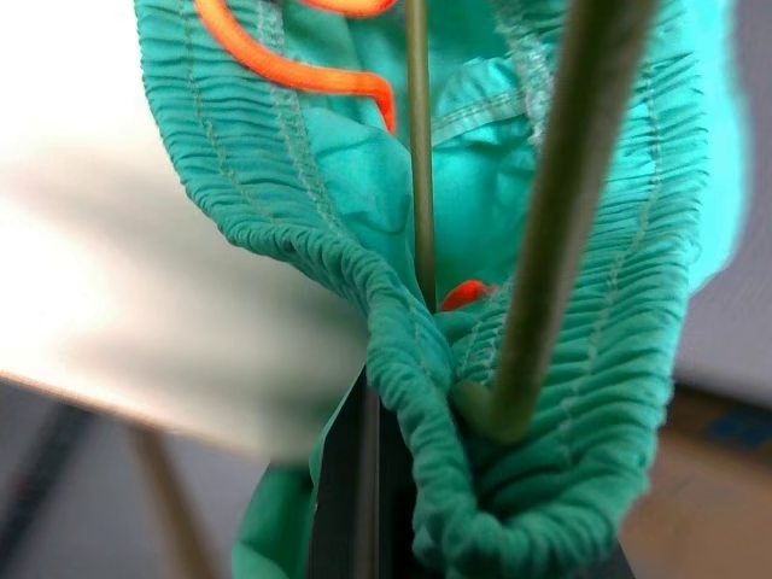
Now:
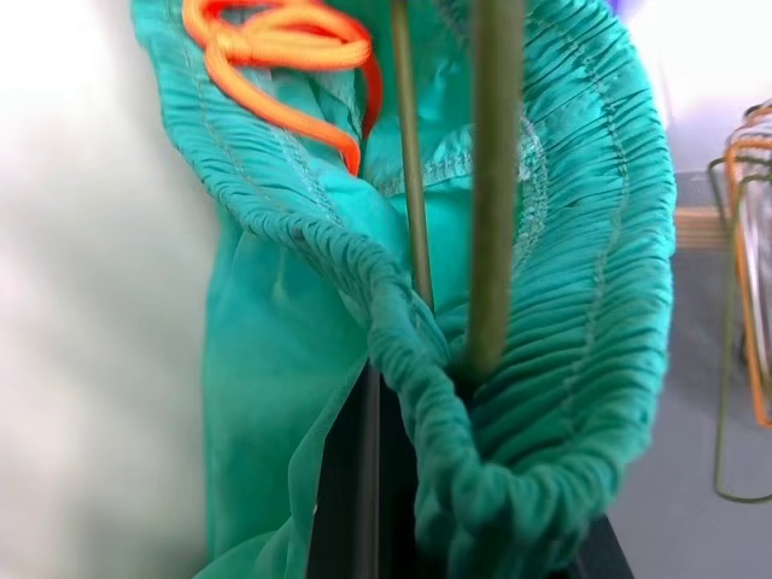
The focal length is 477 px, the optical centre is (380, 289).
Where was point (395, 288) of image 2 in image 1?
moved
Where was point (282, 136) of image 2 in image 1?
moved
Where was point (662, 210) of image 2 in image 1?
moved
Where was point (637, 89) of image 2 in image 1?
moved
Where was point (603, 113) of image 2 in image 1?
moved
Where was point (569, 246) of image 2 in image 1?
moved
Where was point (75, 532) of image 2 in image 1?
[129, 271]
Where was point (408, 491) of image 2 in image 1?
on the gripper
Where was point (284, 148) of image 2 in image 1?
moved
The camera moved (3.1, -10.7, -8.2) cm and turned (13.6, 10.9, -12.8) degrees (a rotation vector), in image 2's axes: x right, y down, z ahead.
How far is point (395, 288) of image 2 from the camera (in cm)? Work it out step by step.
Match in image 1: it moved, so can't triangulate
Estimated depth ≈ 6.8 cm
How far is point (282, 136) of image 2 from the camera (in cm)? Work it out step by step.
Match in image 1: it moved, so can't triangulate
Estimated depth ≈ 11.0 cm
